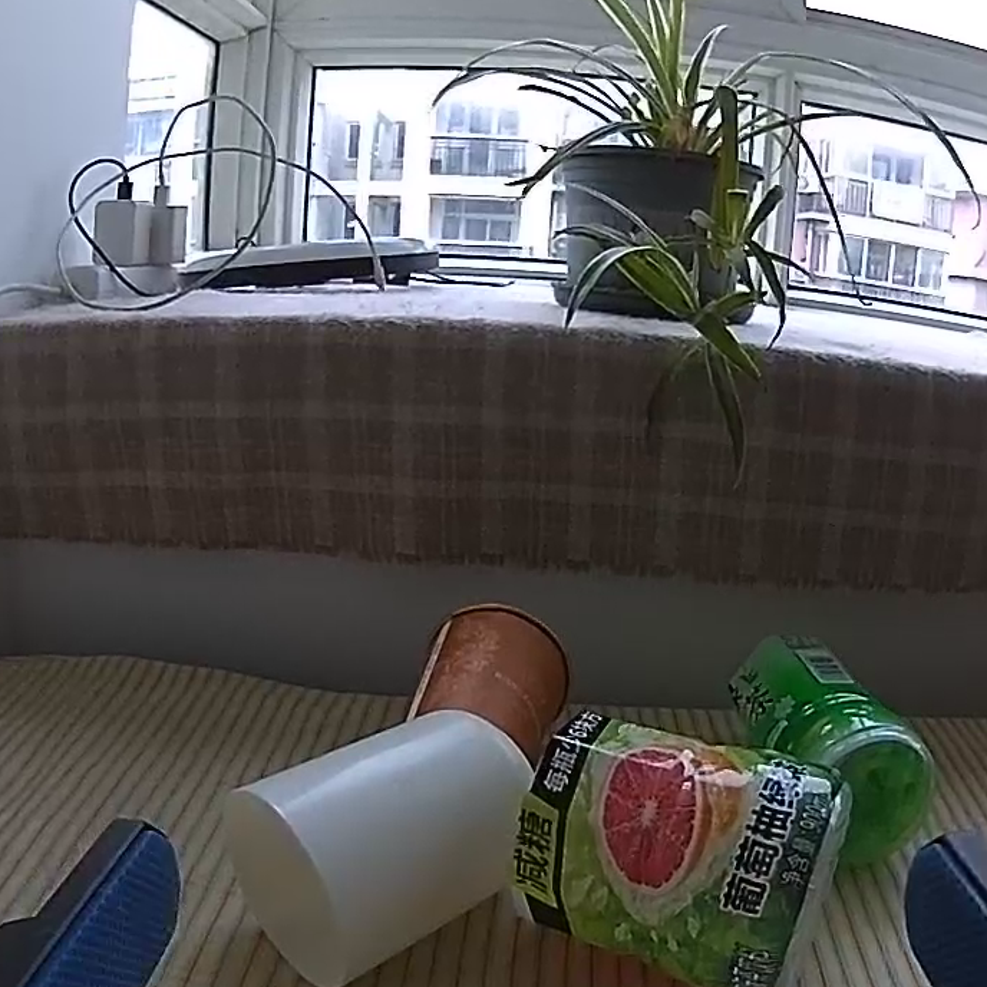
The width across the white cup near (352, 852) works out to 66 millimeters.
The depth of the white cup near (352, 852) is 249 millimeters.
